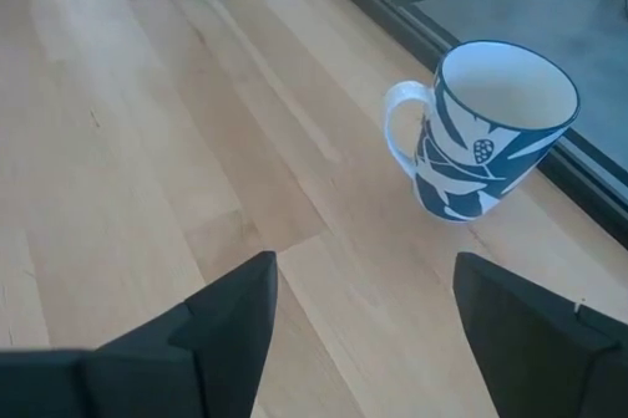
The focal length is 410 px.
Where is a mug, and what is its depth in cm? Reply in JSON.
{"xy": [484, 131], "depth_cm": 22.9}
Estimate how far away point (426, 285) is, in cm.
28.1
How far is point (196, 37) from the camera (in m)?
0.425
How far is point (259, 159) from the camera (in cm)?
33.3
